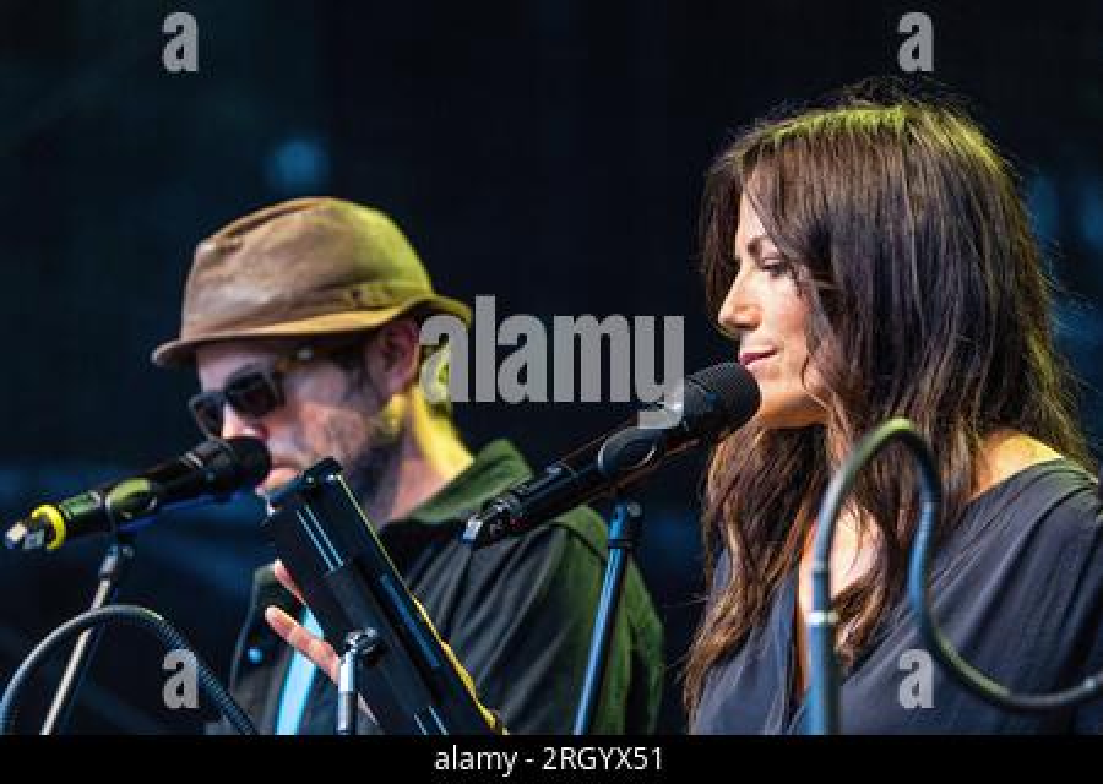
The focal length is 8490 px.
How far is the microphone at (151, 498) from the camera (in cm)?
492.2
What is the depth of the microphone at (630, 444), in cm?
452.5
